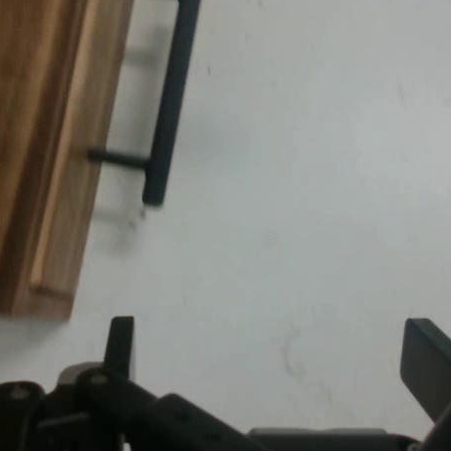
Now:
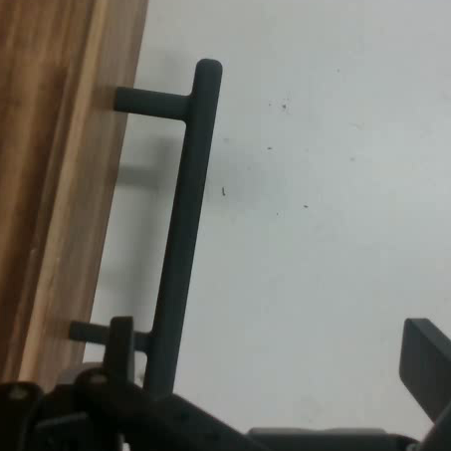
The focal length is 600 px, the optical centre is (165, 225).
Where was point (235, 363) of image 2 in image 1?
[212, 200]
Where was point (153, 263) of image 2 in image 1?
[150, 123]
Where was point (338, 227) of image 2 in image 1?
[298, 97]
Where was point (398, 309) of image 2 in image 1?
[340, 160]
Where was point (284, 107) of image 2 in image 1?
[258, 2]
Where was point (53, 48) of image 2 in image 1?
out of view
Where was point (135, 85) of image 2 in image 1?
out of view
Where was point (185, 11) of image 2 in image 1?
out of view
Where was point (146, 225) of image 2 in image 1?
[145, 94]
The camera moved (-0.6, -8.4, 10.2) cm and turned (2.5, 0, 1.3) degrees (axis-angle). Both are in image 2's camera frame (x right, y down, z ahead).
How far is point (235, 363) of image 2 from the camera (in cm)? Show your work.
Same point in image 1: (212, 200)
Lens distortion: small
Without the rotation = (212, 200) rotated by (-2.5, 0, -1.3) degrees = (212, 225)
Parallax in y = 225 - 363 = -138 px
Pixels from centre = 225 - 225 = 0 px
Depth = (focal length × move down - pixels from centre × move ahead) / parallax = (600 × (-8.4) - 0 × 10.2) / (-138) = (-5040 - 0) / (-138) = -5040 / (-138) = 36.5 cm
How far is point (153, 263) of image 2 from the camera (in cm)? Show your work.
Same point in image 1: (150, 123)
Lens distortion: small
Without the rotation = (150, 123) rotated by (-2.5, 0, -1.3) degrees = (148, 150)
Parallax in y = 150 - 263 = -113 px
Pixels from centre = 150 - 225 = -75 px
Depth = (focal length × move down - pixels from centre × move ahead) / parallax = (600 × (-8.4) - (-75) × 10.2) / (-113) = (-5040 - (-765)) / (-113) = -4275 / (-113) = 37.8 cm
